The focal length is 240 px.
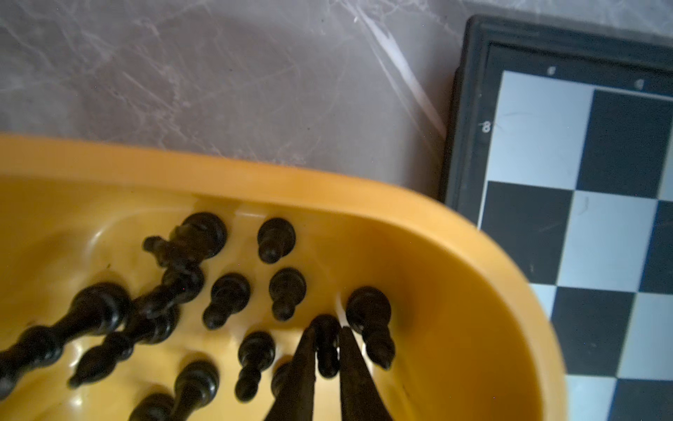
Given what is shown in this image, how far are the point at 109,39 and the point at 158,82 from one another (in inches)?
0.91

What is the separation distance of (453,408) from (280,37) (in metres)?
0.14

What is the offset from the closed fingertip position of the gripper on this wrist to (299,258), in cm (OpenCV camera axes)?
(-1.2, -3.0, 0.9)

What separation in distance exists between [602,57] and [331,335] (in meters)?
0.14

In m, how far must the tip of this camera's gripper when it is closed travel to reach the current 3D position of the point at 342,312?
0.02

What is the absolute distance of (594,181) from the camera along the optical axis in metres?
0.09

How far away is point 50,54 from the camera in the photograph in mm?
92

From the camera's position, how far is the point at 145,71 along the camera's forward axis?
95 millimetres

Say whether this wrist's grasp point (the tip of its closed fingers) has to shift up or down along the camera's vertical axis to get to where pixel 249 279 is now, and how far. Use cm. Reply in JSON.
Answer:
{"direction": "up", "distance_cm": 2.1}

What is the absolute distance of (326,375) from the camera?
86 mm

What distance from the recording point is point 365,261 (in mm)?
104

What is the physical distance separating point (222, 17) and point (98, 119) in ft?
0.21

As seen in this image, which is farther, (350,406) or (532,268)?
(532,268)

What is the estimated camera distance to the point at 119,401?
4.13 inches

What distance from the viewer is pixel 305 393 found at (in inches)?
2.48

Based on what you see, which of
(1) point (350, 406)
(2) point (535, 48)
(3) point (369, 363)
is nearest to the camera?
(1) point (350, 406)

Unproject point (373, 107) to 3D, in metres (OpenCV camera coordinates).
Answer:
(0.019, -0.040, 0.102)

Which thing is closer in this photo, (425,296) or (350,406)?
(350,406)

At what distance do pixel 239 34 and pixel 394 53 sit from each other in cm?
6.4

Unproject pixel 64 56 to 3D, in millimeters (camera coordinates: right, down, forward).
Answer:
(-104, -55, 93)

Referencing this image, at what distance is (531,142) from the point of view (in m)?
0.09

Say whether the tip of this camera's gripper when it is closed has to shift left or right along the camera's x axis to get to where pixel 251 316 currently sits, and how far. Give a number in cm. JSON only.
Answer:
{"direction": "left", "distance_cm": 3.4}

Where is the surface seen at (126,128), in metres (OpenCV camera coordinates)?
(-0.083, -0.030, 0.097)

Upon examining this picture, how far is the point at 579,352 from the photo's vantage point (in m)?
0.10

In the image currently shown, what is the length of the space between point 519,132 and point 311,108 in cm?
8.0

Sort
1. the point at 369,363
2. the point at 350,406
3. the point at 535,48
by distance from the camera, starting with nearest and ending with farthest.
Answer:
the point at 350,406
the point at 535,48
the point at 369,363
